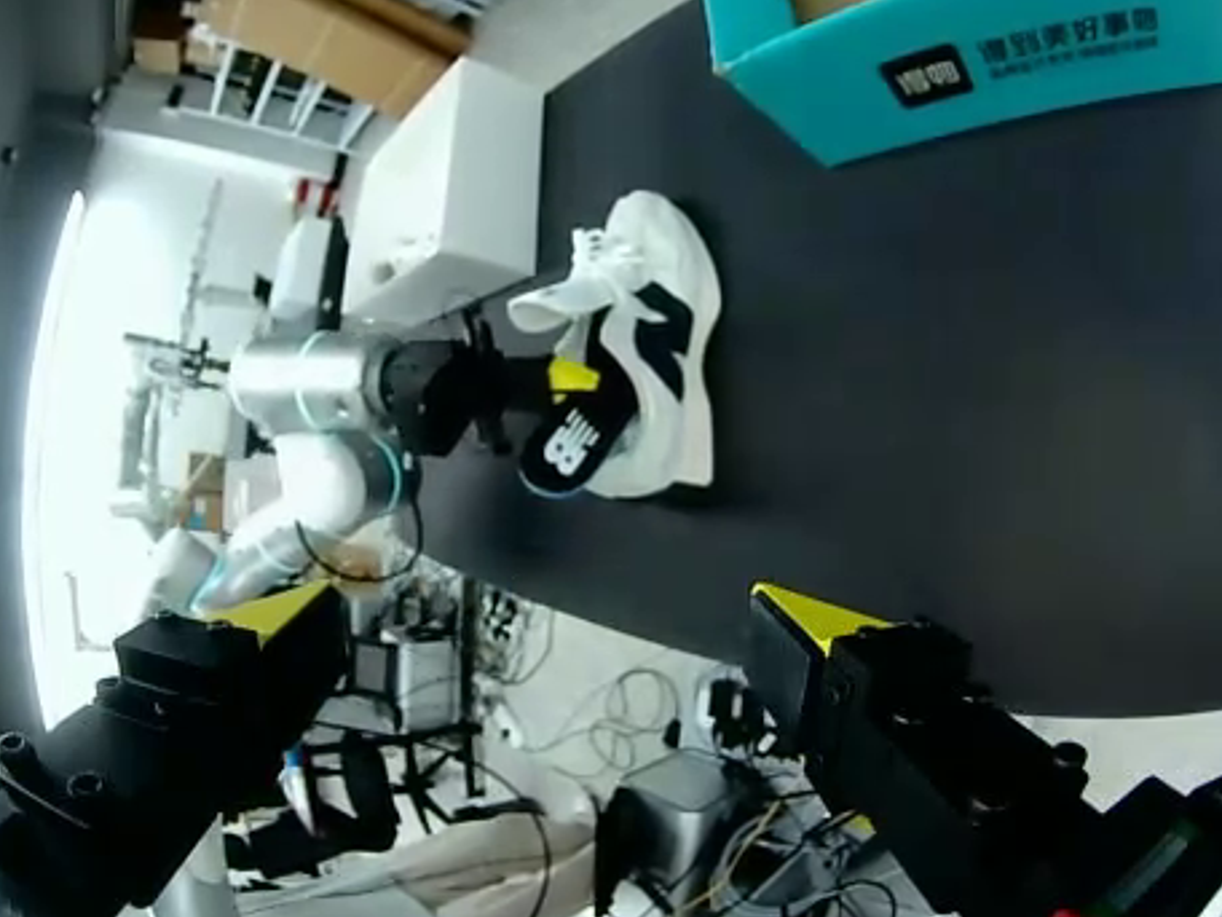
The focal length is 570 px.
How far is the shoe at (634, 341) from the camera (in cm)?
51.2
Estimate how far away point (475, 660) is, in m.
2.05
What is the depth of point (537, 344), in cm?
70.2
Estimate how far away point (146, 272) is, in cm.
403.2
